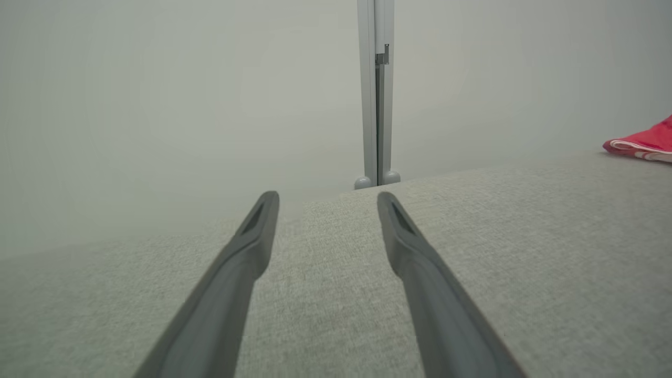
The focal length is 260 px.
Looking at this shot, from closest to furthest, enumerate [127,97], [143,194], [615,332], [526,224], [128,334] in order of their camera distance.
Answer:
1. [615,332]
2. [128,334]
3. [526,224]
4. [127,97]
5. [143,194]

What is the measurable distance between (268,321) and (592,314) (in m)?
0.166

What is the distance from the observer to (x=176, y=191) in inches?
18.97

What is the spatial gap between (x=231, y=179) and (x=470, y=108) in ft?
1.724

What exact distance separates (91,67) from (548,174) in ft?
2.089

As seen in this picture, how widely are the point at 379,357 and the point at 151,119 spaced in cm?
49.0

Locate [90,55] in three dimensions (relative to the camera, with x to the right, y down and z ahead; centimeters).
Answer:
(-37.4, -19.4, 36.9)

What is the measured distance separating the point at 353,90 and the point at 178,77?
0.299 metres

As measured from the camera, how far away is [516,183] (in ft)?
0.833

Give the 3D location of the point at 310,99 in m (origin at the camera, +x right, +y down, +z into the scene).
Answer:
(-0.048, -0.154, 0.473)

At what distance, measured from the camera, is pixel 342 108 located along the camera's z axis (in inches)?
19.47

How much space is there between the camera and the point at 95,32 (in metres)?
0.360

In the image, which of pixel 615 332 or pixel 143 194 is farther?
pixel 143 194

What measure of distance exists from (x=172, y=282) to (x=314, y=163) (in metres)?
0.367

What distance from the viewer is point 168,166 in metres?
0.461

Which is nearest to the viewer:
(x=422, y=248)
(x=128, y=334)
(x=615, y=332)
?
(x=422, y=248)

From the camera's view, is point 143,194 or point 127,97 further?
point 143,194

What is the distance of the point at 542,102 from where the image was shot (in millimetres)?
595

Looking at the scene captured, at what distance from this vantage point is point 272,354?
124 mm

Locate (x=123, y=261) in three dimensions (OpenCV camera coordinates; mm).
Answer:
(-182, 67, 214)

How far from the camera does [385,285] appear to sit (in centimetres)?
15.5

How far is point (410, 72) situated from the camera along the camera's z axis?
0.498 metres

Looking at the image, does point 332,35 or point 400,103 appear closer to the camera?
point 332,35
